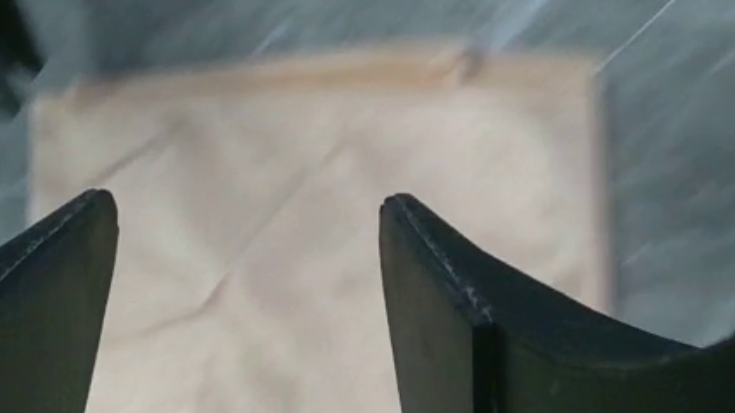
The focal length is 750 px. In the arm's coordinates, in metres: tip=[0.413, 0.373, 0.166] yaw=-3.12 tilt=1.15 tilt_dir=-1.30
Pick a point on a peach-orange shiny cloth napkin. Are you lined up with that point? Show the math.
Peach-orange shiny cloth napkin: at (249, 159)
Where the gripper would land if lowered vertically: (465, 239)
Offset right in the image ~ -0.092 m
Offset up in the image ~ 0.036 m
Image right, in the arm's axes = (cos(yaw), sin(yaw)) = (cos(-3.12), sin(-3.12)) = (-1.000, -0.022)
Image up, in the arm's axes = (-sin(yaw), cos(yaw)) = (0.022, -1.000)
Move = offset right * image right + offset up * image up = -0.092 * (-1.000, -0.022) + 0.036 * (0.022, -1.000) = (0.093, -0.034) m
New position = tip + move = (0.413, 0.373) + (0.093, -0.034) = (0.506, 0.339) m
Length of the move = sqrt(0.093**2 + (-0.034)**2) = 0.099 m
Lined up (within 0.02 m)? 0.099 >= 0.02, so no
